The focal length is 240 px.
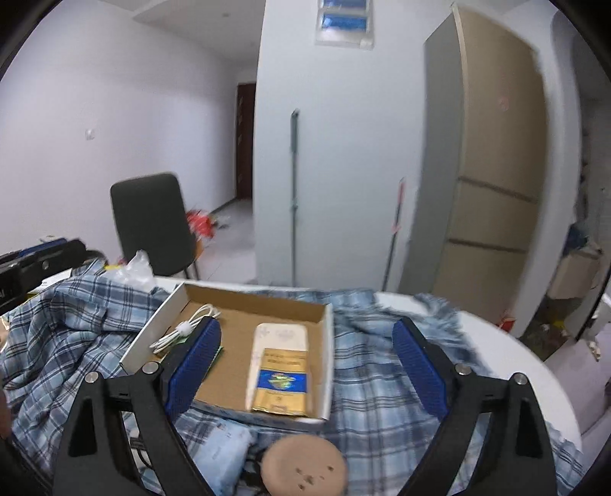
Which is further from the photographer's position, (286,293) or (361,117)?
(361,117)

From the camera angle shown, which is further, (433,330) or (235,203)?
(235,203)

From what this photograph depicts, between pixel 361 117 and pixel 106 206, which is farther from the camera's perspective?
pixel 106 206

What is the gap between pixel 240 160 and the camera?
3.75 meters

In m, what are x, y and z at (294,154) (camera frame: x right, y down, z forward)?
(-0.053, -0.546, 1.191)

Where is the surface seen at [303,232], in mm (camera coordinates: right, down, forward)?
(-4, -135, 1385)

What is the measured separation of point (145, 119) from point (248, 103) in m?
2.28

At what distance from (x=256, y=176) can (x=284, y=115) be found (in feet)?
1.28

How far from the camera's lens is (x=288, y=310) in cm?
34.6

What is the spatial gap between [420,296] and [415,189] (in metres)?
0.99

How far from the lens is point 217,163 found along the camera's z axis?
3.18m

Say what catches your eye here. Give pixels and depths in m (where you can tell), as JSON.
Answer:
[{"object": "coiled white cable", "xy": [183, 328]}, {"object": "blue packet", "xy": [225, 450]}, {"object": "round tan disc", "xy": [304, 467]}, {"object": "blue plaid shirt", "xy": [382, 382], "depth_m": 0.253}, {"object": "pale phone case", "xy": [281, 336], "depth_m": 0.309}, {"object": "shallow cardboard box", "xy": [153, 336], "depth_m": 0.260}]

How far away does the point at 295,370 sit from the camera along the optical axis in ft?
0.78

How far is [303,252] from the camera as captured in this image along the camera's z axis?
1.44 metres

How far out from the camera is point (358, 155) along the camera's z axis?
116.4 cm

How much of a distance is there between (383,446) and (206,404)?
0.19m

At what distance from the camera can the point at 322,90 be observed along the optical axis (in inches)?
40.76

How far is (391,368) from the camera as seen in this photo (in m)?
0.27
